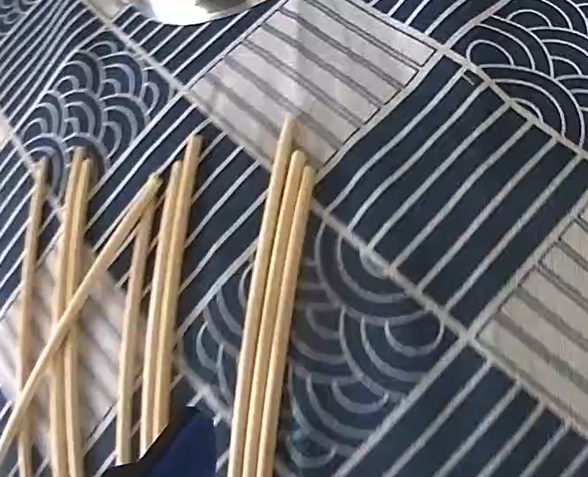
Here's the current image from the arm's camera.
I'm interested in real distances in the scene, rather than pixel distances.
The point at (x=12, y=162) lies at a distance from the point at (x=546, y=453) of about 26.2 centimeters.
From the camera's viewpoint, the farther of the point at (x=579, y=88) and the point at (x=585, y=362) is the point at (x=579, y=88).
For the point at (x=546, y=453) versus the point at (x=290, y=461), closer to the camera is the point at (x=546, y=453).
The point at (x=12, y=162) lies at roughly 24.2 centimeters from the camera.
